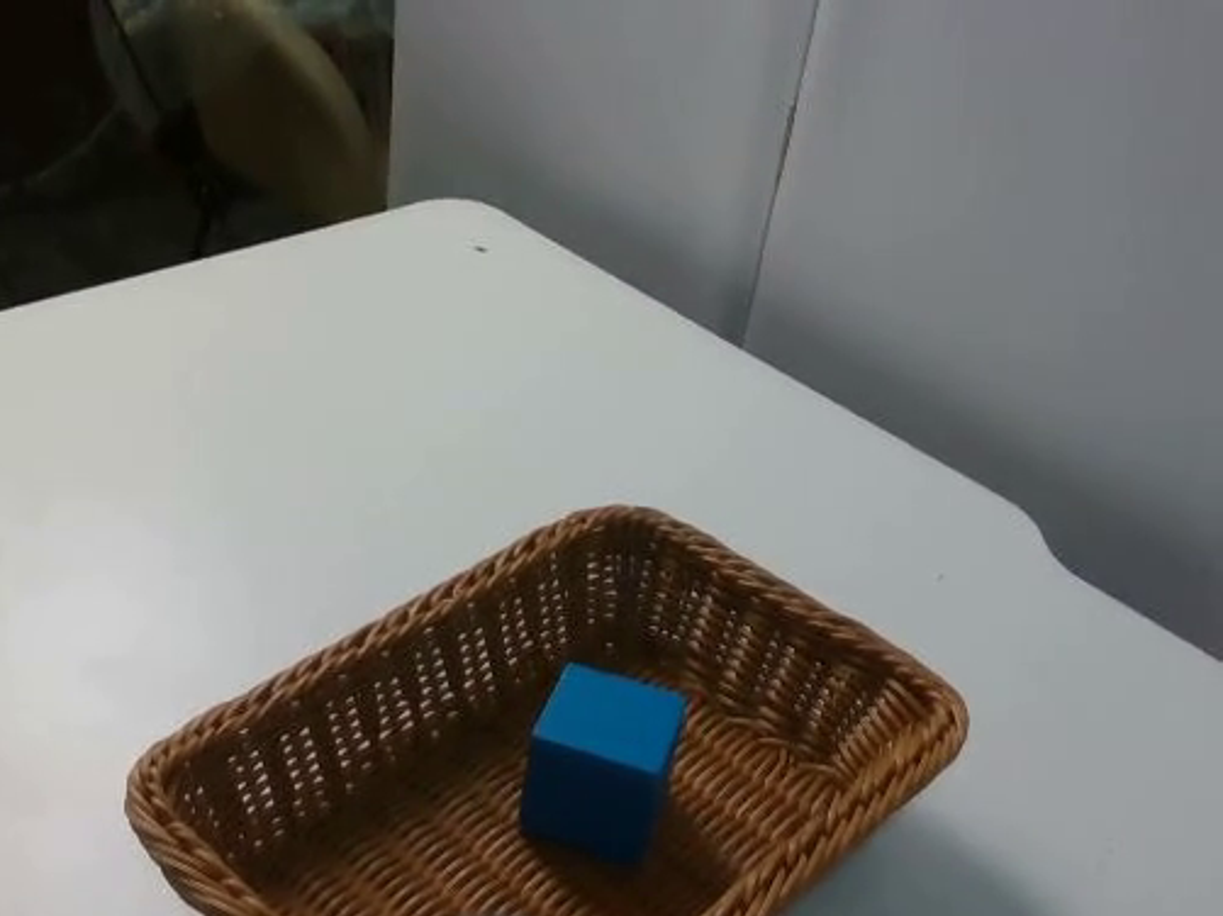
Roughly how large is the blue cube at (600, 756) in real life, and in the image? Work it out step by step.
Physical size ~ 7.1 cm
Edge pixels: (575, 850), (623, 676)
Size in the image = sqrt((623 - 575)**2 + (850 - 676)**2) = 180 px
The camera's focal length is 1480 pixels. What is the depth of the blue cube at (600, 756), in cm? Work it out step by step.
Depth = focal length * physical size / size in the image = 1480 * 7.1 / 180 = 58.4 cm
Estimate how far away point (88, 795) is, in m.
0.607
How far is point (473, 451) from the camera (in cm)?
83.6
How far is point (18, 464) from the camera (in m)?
0.786
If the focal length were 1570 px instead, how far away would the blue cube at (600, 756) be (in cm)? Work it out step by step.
Depth = focal length * physical size / size in the image = 1570 * 7.1 / 180 = 61.9 cm
